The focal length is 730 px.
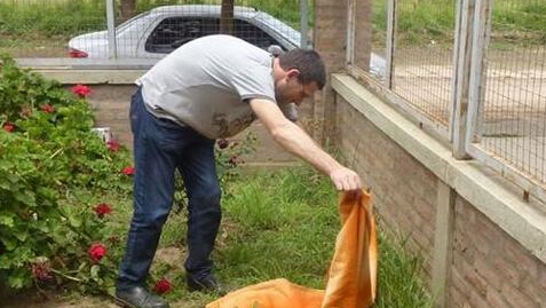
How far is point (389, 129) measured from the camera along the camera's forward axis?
450 cm

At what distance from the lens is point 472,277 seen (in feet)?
10.9

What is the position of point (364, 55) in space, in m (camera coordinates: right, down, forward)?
(0.79, -0.85, 6.24)

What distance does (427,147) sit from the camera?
380cm

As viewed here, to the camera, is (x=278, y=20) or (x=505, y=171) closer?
(x=505, y=171)

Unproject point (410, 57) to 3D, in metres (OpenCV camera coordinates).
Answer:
(0.87, -0.61, 4.60)

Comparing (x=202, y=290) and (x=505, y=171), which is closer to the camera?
(x=505, y=171)

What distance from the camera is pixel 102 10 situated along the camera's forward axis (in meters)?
6.81

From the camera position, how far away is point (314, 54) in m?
3.58

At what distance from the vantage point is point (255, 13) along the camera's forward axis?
22.2 feet

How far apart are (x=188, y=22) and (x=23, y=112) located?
1680 millimetres

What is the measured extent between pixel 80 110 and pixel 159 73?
2648 mm

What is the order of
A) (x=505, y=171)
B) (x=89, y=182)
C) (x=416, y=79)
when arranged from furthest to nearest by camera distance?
(x=89, y=182)
(x=416, y=79)
(x=505, y=171)

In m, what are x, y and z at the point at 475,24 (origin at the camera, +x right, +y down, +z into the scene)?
(0.92, -0.59, 3.29)

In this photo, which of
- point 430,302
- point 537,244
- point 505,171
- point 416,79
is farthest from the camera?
point 416,79

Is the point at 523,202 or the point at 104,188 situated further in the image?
the point at 104,188

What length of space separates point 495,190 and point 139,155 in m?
1.91

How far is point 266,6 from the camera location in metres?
6.79

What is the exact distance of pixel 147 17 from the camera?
6770mm

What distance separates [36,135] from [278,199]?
75.9 inches

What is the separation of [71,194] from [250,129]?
198 centimetres

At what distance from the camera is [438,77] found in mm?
4000

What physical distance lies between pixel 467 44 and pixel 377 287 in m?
1.31
